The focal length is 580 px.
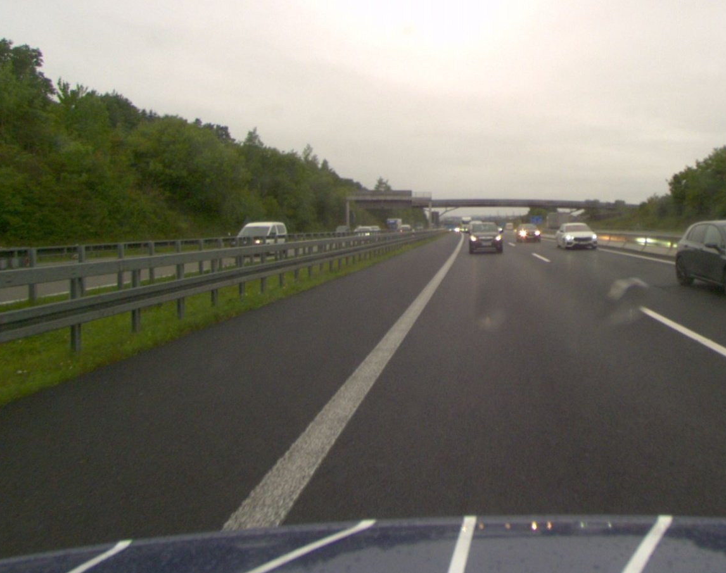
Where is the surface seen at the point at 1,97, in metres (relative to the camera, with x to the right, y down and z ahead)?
(-24.55, -13.57, 45.11)

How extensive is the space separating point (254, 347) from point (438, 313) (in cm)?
356

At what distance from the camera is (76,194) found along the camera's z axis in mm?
46476

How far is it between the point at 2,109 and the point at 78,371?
4781cm

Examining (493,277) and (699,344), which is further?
(493,277)

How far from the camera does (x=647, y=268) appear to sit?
665 inches

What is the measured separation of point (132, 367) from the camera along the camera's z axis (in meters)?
8.29

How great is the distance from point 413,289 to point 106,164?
41310 mm

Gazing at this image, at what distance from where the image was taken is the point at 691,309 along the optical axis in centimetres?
929

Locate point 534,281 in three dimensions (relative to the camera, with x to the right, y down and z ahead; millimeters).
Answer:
(4701, -117, 14826)

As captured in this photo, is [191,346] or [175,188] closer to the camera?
[191,346]

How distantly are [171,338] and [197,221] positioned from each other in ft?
178

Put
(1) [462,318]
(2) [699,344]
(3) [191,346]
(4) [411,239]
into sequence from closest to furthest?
(2) [699,344], (3) [191,346], (1) [462,318], (4) [411,239]

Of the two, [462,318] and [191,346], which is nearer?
[191,346]

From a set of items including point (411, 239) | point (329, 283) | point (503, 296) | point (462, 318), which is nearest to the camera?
point (462, 318)

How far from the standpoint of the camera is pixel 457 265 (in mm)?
22143

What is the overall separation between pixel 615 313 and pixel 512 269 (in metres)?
9.51

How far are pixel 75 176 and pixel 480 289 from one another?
39.9 metres

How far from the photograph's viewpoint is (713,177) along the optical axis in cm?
6822

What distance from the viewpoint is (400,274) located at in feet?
63.7

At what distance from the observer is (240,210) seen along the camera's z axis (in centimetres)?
6795

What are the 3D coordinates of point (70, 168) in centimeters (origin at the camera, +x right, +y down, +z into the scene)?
(-2010, -871, 4534)

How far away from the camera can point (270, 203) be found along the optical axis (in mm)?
78434
